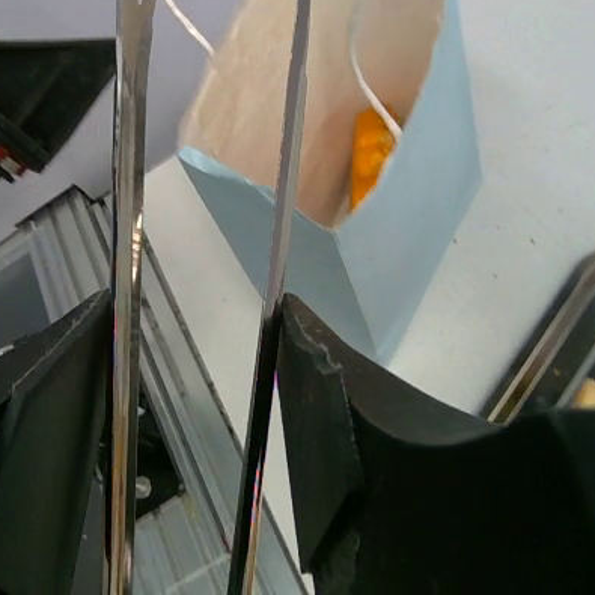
Looking at this frame, how far are the fingertips from the bread located at (368, 155)?
31.4 cm.
Left/right offset of the bag located at (416, 204) with respect to the end effector?
Right: 13.0 cm.
How far does the hand need to go straight ahead to be even with the bag located at (416, 204)?
17.5 cm.
